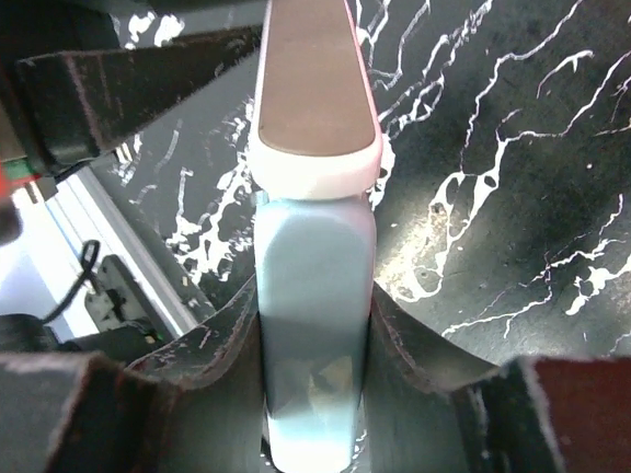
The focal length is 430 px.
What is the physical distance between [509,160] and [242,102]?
0.187m

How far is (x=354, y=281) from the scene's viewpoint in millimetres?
101

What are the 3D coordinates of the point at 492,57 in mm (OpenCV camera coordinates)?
(90, -91, 214)

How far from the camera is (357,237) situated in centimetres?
9.5

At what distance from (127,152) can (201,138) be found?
0.313 feet

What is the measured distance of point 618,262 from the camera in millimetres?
189

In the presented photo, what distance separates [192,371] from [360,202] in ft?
0.163

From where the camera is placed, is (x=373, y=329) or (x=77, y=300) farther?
(x=77, y=300)

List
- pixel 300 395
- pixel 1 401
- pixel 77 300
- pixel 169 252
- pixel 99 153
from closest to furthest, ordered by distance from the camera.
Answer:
1. pixel 1 401
2. pixel 99 153
3. pixel 300 395
4. pixel 169 252
5. pixel 77 300

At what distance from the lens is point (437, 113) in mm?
230

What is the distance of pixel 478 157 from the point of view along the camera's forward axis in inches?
8.65

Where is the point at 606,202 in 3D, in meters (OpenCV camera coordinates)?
(0.131, -0.016, 0.190)

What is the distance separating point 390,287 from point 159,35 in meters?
0.283

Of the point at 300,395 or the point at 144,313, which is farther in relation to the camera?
the point at 144,313

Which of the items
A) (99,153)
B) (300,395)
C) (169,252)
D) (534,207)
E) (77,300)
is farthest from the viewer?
(77,300)

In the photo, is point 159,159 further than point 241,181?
Yes

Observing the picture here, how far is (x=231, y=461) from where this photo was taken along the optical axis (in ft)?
0.270

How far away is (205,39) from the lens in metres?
0.126

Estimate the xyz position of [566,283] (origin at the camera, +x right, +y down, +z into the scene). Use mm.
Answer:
(119, 22, 200)

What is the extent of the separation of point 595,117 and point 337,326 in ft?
0.543

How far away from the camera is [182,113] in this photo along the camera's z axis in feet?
1.126

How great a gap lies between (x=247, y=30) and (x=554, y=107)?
14.9 centimetres

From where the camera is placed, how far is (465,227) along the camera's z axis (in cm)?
22.5
